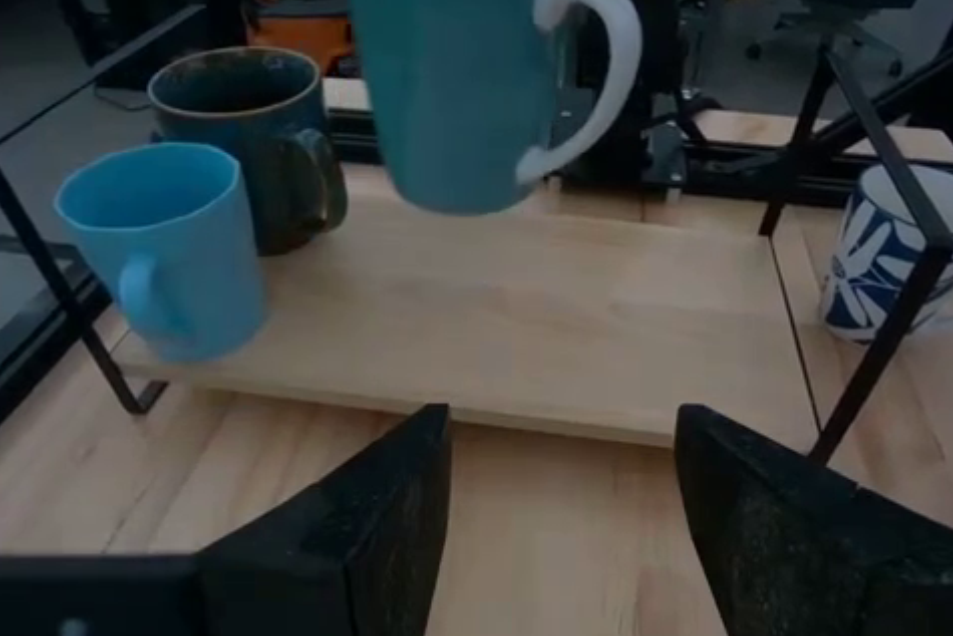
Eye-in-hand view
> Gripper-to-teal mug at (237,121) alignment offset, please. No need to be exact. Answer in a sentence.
Relative to where the gripper currently aims, the teal mug at (237,121) lies 6 inches to the left and 2 inches up.
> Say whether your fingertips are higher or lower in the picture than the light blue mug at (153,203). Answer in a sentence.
In the picture, the fingertips appear lower than the light blue mug at (153,203).
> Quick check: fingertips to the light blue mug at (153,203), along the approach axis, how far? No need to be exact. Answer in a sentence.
The light blue mug at (153,203) lies ahead of the gripper tips, along the gripper axis, by 11 inches.
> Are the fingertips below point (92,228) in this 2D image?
Yes.
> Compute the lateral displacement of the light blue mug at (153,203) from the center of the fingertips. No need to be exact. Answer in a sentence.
The lateral shift required before the jaws line up with the light blue mug at (153,203) is 8 inches to the left.
